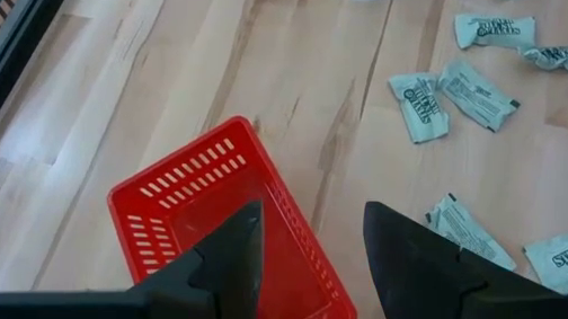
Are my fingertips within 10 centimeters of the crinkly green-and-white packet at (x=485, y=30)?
No.
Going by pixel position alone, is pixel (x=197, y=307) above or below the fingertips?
Below.
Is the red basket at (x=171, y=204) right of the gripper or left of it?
Left.
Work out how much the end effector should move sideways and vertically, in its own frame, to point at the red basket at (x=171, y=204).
98 millimeters to the left, 83 millimeters down.
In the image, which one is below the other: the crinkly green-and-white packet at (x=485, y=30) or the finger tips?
The finger tips.
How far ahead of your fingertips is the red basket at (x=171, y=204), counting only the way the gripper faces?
164 millimeters.
